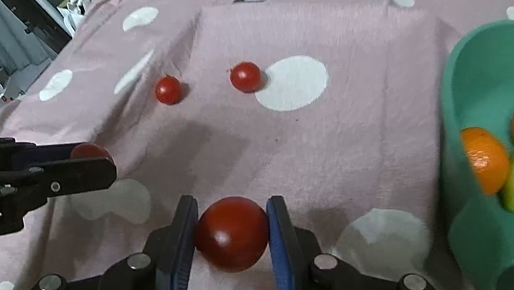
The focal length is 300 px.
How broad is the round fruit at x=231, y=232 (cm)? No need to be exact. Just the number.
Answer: 3
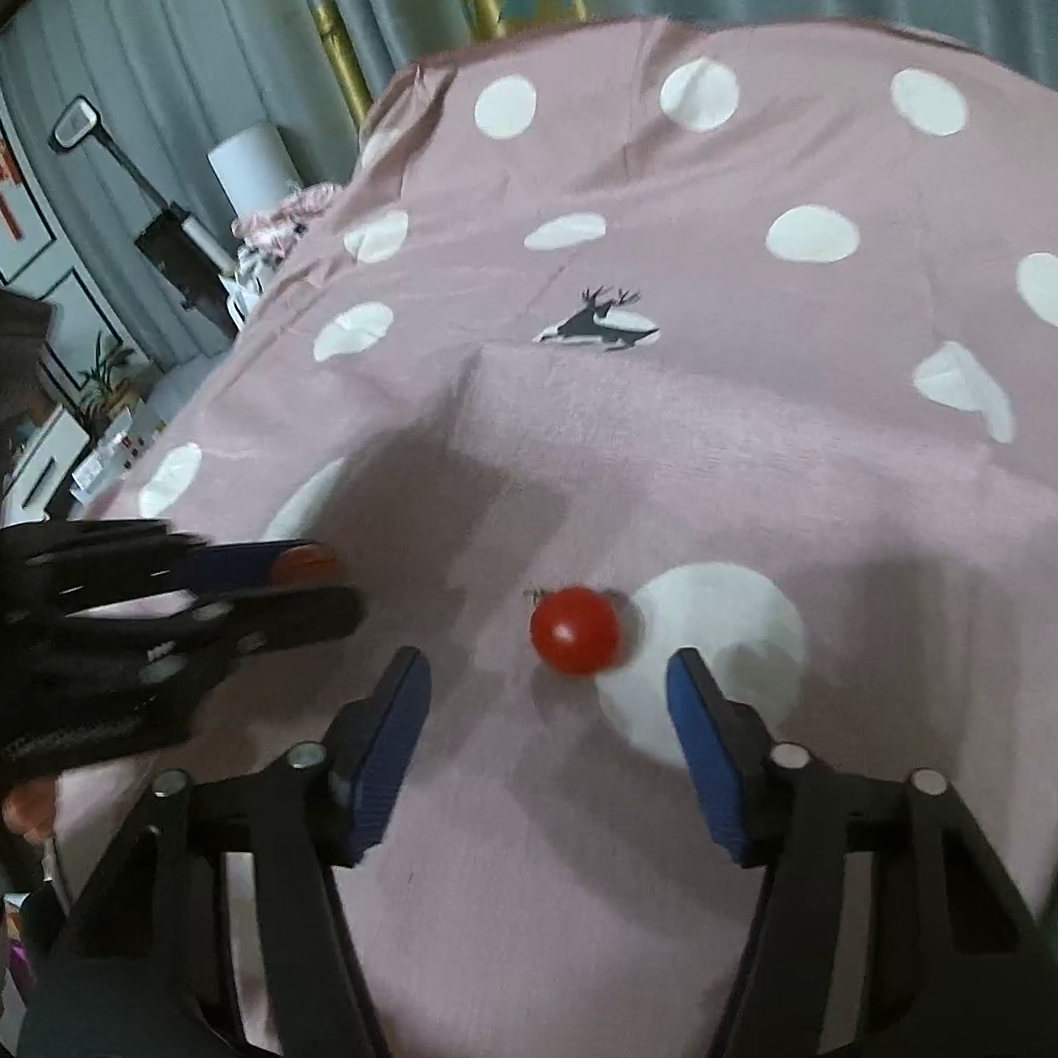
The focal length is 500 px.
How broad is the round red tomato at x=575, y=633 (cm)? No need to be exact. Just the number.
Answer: 3
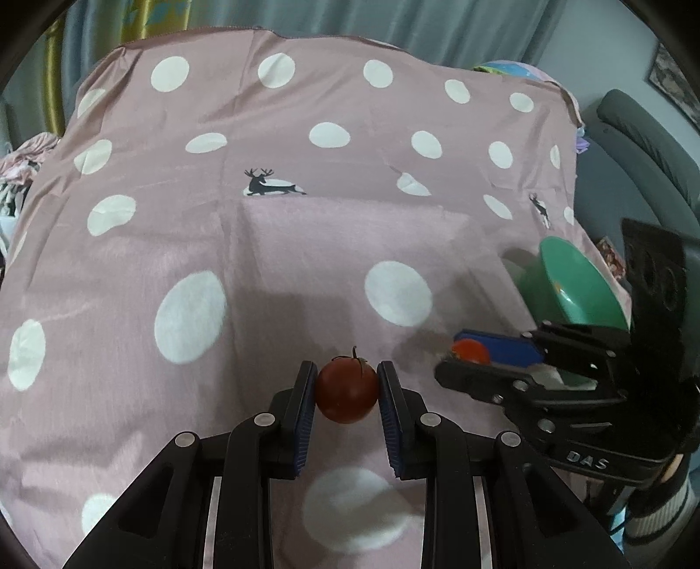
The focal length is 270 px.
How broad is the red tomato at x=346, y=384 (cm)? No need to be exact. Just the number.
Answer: 3
